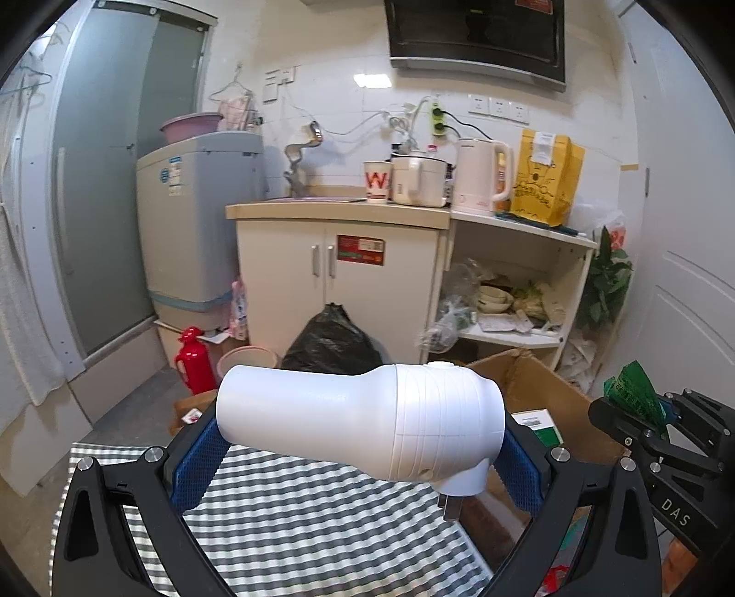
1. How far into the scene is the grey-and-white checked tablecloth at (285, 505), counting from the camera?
29.1 cm
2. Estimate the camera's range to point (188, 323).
104.6 cm
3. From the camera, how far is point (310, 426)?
8.6 cm
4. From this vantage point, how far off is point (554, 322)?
79.8 cm
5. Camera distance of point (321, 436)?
8.5 cm
